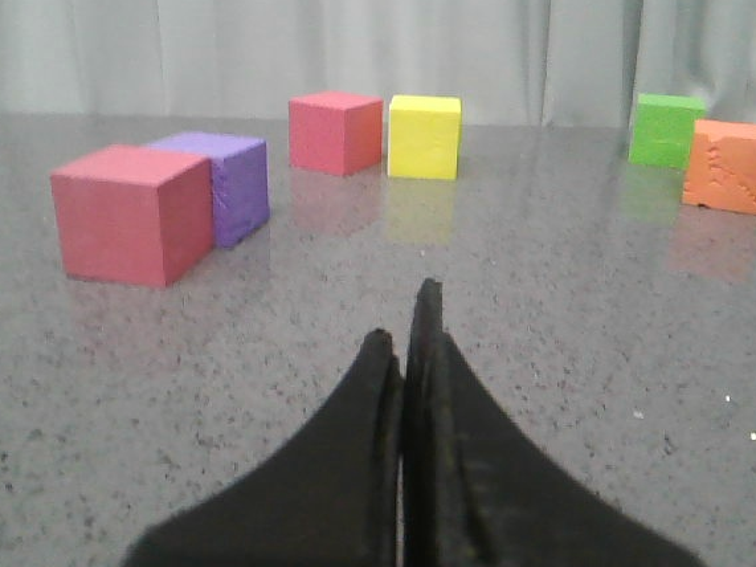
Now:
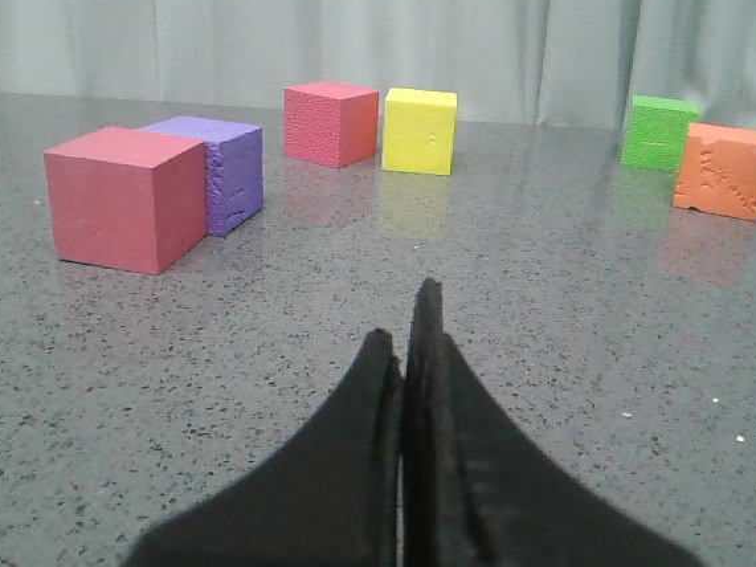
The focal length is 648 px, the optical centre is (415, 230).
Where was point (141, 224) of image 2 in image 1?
[147, 237]
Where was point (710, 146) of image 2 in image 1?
[717, 143]
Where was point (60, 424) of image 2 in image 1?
[68, 437]
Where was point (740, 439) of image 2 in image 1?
[754, 436]
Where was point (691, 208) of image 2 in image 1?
[700, 205]
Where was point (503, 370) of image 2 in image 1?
[513, 373]
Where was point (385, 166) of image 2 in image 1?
[391, 173]
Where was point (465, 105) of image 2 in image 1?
[470, 109]
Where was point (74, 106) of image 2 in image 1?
[82, 124]
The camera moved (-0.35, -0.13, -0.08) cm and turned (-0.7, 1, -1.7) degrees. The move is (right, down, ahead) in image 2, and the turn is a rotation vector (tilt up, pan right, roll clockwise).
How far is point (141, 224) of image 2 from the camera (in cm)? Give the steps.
In image 1: (147, 237)
Lens distortion: small
Without the rotation = (147, 237) rotated by (0.7, -1, 1.7) degrees = (134, 221)
Parallax in x = 134 − 141 = -7 px, too small to triangulate
Depth by eye ≈ 34.1 cm
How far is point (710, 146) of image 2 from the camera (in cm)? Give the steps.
In image 1: (717, 143)
Lens distortion: small
Without the rotation = (717, 143) rotated by (0.7, -1, 1.7) degrees = (706, 144)
Parallax in x = 706 − 710 = -4 px, too small to triangulate
Depth by eye ≈ 50.5 cm
